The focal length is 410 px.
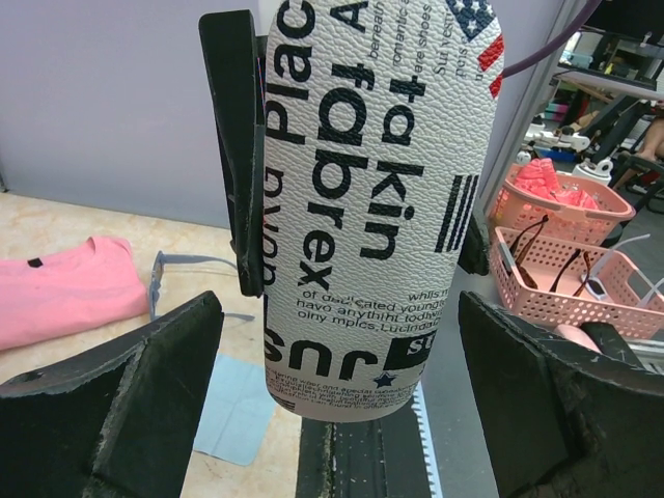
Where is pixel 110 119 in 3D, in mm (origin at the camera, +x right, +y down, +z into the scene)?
(-436, -250, 772)

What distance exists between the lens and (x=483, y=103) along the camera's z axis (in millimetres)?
99

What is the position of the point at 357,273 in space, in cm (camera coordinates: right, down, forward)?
(0.6, 0.7, 11.5)

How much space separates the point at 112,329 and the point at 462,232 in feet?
1.92

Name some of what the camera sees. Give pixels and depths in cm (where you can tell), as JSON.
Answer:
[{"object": "pink basket", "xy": [560, 259], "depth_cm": 86.5}, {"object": "white patterned glasses case", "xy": [374, 198]}]

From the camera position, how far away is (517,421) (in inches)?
3.90

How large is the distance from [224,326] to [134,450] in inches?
21.53

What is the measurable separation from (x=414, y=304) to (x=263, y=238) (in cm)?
4.9

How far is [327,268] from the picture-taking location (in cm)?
11.5

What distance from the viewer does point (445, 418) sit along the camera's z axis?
0.55 m

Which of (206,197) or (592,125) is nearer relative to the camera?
(206,197)

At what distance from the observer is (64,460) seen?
0.217 ft

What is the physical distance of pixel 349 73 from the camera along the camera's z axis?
0.09 meters

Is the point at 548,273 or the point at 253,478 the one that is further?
the point at 548,273

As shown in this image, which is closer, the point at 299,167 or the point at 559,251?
the point at 299,167

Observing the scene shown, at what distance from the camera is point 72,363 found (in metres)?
0.08

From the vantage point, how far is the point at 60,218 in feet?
2.46
